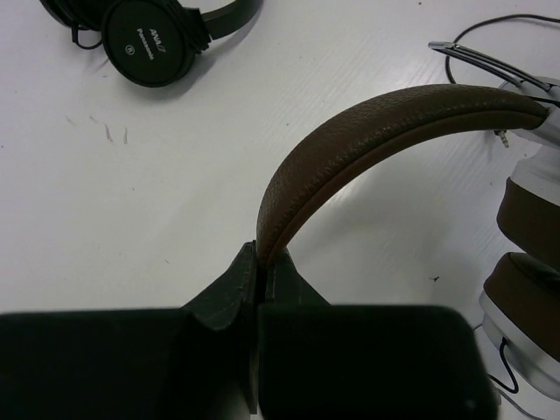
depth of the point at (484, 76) 271 mm
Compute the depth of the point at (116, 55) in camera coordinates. 269 mm
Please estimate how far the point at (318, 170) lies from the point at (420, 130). 32 mm
